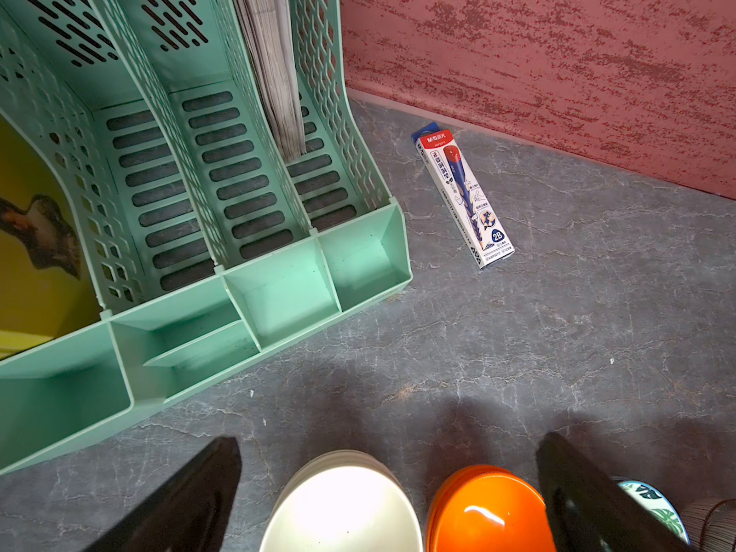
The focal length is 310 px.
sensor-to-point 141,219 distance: 34.6 cm
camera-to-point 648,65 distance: 34.2 cm
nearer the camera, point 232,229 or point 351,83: point 232,229
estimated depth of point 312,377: 32.7 cm
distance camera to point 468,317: 36.6 cm
